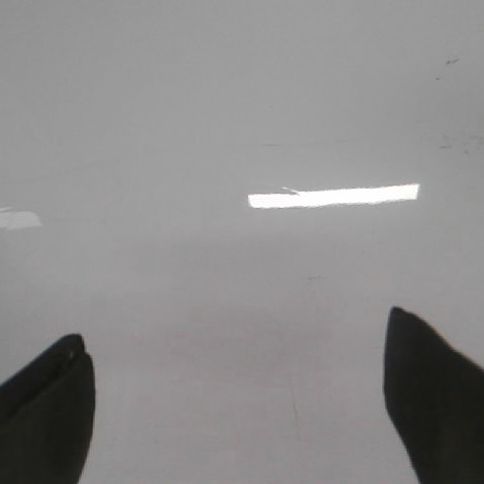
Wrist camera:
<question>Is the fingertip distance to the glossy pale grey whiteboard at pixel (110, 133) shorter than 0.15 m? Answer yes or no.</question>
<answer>no</answer>
